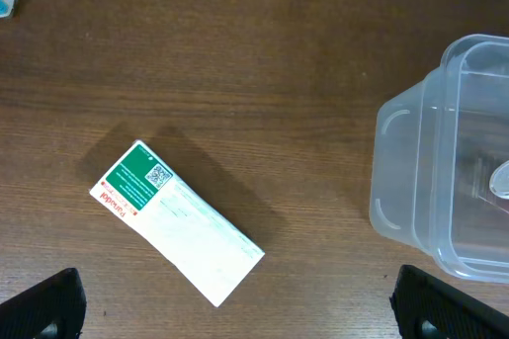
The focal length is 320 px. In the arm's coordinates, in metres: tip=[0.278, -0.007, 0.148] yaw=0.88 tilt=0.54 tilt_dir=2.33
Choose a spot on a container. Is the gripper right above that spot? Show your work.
Container: pixel (472, 120)
Where the gripper would land: (227, 234)
Offset right in the picture ≈ 0.212 m
Offset up in the picture ≈ 0.095 m
Picture right, in the arm's axes = (cos(yaw), sin(yaw)) = (cos(0.88), sin(0.88)) = (0.637, 0.771)
Picture up, in the arm's axes = (-sin(yaw), cos(yaw)) = (-0.771, 0.637)
Move = offset right × picture right + offset up × picture up = 0.212 × (0.637, 0.771) + 0.095 × (-0.771, 0.637) = (0.062, 0.224) m
New position = tip + move = (0.278, -0.007) + (0.062, 0.224) = (0.340, 0.217) m
Length of the move = √(0.062² + 0.224²) = 0.232 m
Lined up (within 0.02 m)? 0.232 ≥ 0.02, so no
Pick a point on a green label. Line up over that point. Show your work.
Green label: pixel (138, 176)
Where the gripper would land: (227, 234)
Offset right in the picture ≈ -0.062 m
Offset up in the picture ≈ 0.040 m
Picture right, in the arm's axes = (cos(yaw), sin(yaw)) = (cos(0.88), sin(0.88)) = (0.637, 0.771)
Picture up, in the arm's axes = (-sin(yaw), cos(yaw)) = (-0.771, 0.637)
Move = offset right × picture right + offset up × picture up = -0.062 × (0.637, 0.771) + 0.040 × (-0.771, 0.637) = (-0.070, -0.022) m
New position = tip + move = (0.278, -0.007) + (-0.070, -0.022) = (0.208, -0.029) m
Length of the move = √((-0.070)² + (-0.022)²) = 0.073 m
Lined up to begin with (within 0.02 m)? 0.073 ≥ 0.02, so no
